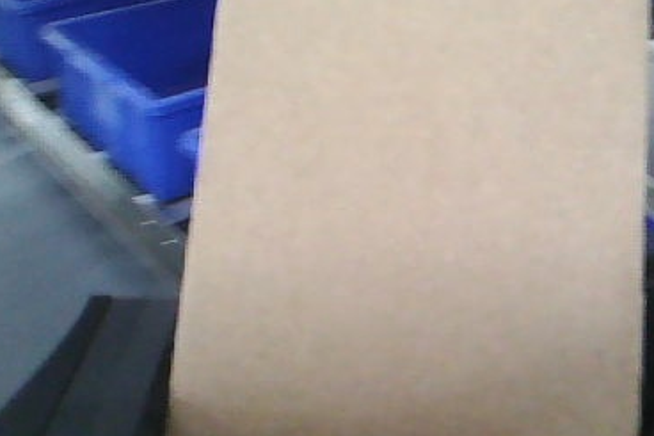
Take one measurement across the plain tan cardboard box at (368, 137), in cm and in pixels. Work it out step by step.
True span ≈ 4.6 cm
Opposite edges: (205, 133), (646, 144)
Span in pixels = √((646 - 205)² + (144 - 133)²) = 441 px
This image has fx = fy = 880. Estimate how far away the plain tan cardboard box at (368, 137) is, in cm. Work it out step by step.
Depth = focal length · true span / span in pixels = 880 · 4.6 / 441 = 9.2 cm
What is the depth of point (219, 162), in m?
0.092
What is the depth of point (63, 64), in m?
1.361
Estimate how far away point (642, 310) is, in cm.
8.9
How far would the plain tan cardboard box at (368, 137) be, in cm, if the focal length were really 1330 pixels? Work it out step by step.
Depth = focal length · true span / span in pixels = 1330 · 4.6 / 441 = 13.9 cm
